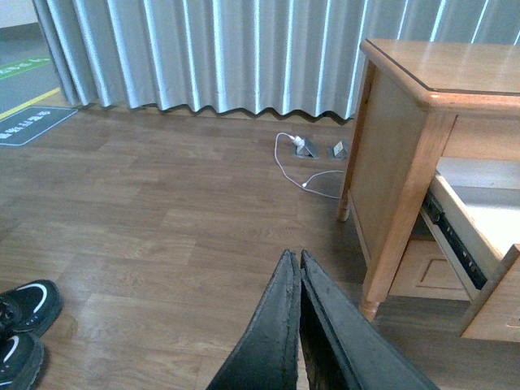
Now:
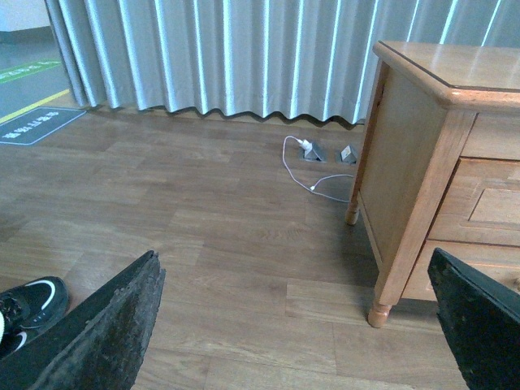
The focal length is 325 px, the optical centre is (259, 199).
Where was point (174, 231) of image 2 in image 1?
[166, 231]
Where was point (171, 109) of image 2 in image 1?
[163, 107]
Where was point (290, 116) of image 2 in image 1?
[283, 112]
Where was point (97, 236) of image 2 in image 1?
[90, 238]
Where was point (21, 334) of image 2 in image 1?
[13, 338]
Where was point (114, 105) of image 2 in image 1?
[106, 103]
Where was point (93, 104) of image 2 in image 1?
[85, 103]
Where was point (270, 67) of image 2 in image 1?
[262, 63]
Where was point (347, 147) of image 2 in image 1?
[339, 143]
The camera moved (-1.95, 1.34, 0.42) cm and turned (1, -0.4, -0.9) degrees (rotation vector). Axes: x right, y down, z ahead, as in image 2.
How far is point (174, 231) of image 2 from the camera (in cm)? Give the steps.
In image 1: (166, 231)
Lens distortion: small
With the camera's turn undone = (166, 231) rotated by (-1, 0.4, 0.9) degrees = (168, 235)
Shift in x = 168 - 174 = -6 px, too small to triangulate
Depth ≈ 96.9 cm
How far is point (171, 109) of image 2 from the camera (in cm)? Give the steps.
In image 1: (163, 107)
Lens distortion: small
With the camera's turn undone = (163, 107) rotated by (-1, 0.4, 0.9) degrees = (167, 112)
Shift in x = 167 - 171 = -4 px, too small to triangulate
Depth ≈ 174.4 cm
